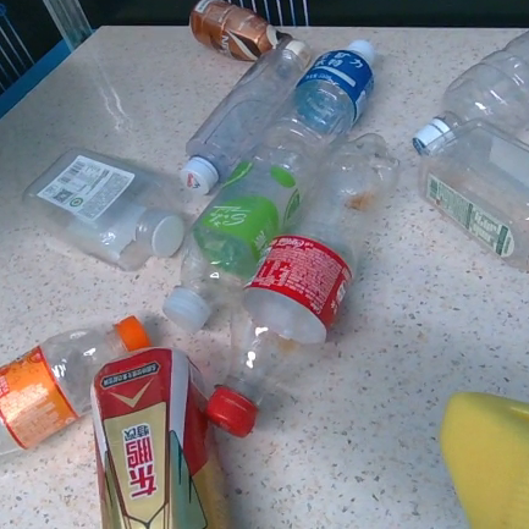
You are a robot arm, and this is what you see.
Where is the green label at (481, 224) left-right relative to the gripper fingers, and how far, in inches? Number only. Positive means left. Answer: -7.5
how much further does the gripper need to advance to be level with the green label at (481, 224)
Report lengths in inches. Number only. Answer: 8.8
